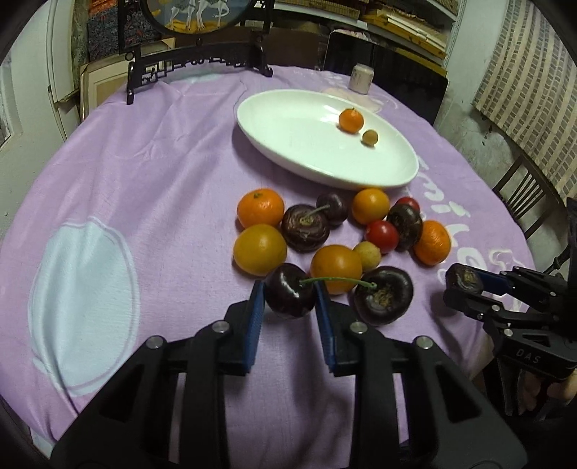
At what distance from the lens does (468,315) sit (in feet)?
0.381

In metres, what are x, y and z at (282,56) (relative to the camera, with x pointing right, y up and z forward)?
(-0.033, 0.980, 0.975)

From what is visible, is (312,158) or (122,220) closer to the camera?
(122,220)

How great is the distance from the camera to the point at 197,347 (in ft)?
0.205

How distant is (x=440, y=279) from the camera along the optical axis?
0.603 ft

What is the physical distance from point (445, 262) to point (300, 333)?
0.181 metres

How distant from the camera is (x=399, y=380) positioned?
11.5cm

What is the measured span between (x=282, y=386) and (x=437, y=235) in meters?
0.183

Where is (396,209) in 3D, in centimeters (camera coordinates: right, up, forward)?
(10.1, 1.9, 19.1)

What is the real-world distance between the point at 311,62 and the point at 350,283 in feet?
4.425

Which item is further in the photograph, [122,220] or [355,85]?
[355,85]

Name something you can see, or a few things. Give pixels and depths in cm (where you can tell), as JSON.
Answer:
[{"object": "black ornamental stand", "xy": [198, 61], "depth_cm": 42.3}, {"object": "small white jar", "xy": [361, 78], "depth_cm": 51.1}, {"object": "chair", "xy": [523, 195]}, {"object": "small tan fruit", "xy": [370, 138], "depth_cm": 30.1}, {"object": "dark cherry", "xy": [289, 296], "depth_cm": 10.9}, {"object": "white oval plate", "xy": [289, 144], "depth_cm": 26.4}]

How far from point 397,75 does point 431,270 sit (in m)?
1.456

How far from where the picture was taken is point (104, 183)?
181mm

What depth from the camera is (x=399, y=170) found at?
268 mm

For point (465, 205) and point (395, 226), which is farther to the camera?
point (465, 205)

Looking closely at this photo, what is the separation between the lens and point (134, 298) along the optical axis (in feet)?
0.405

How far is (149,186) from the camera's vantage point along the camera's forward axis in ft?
0.618
